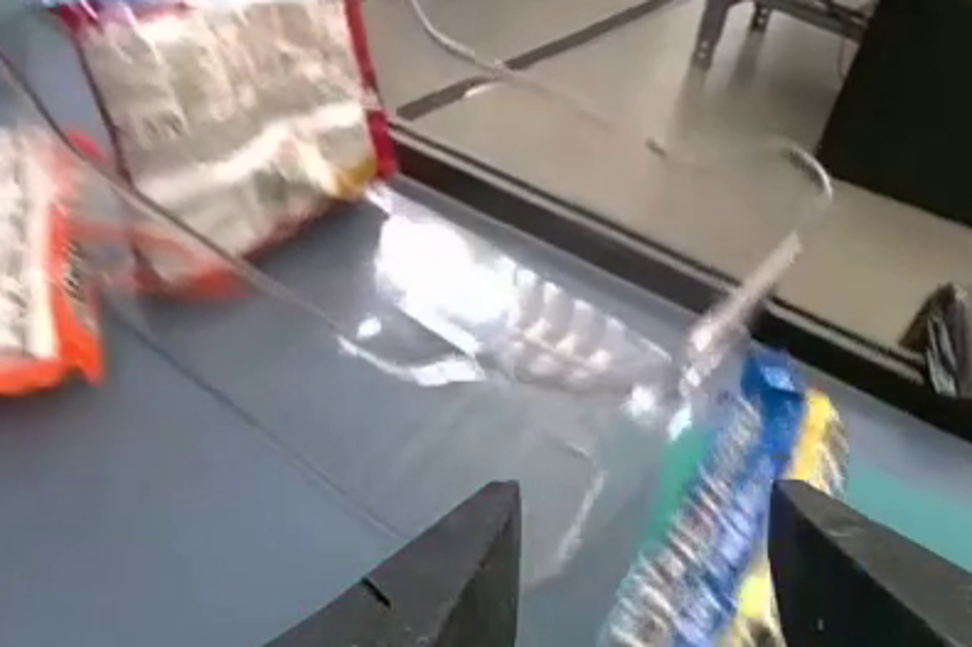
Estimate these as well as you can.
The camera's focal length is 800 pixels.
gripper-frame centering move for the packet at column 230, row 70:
Left by 14.0 cm, up by 6.1 cm
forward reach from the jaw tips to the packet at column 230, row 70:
21.4 cm
